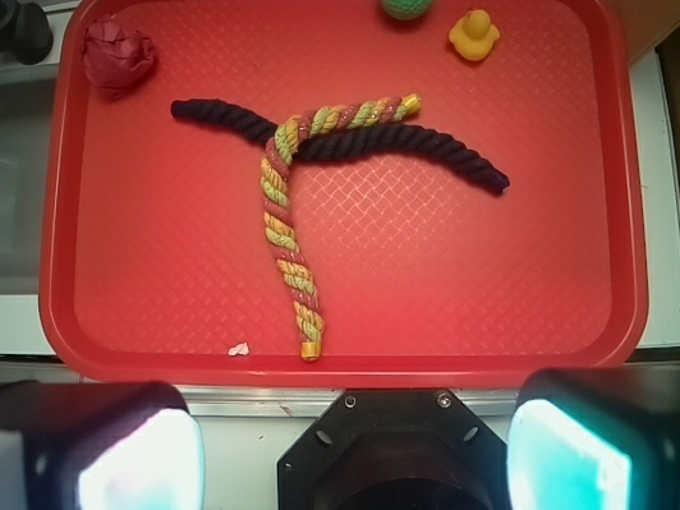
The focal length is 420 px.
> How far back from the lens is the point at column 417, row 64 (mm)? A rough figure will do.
Approx. 305 mm.
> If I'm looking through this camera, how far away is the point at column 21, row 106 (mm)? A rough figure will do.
Approx. 309 mm.
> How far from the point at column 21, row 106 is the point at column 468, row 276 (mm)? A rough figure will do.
Approx. 362 mm.
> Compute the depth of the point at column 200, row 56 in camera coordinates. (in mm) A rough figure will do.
Approx. 307 mm.
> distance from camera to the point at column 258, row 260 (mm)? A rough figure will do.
Approx. 291 mm.
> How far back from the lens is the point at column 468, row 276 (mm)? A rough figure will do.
Approx. 290 mm.
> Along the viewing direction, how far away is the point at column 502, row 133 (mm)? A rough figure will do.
Approx. 300 mm.
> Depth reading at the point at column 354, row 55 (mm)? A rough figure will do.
Approx. 306 mm.
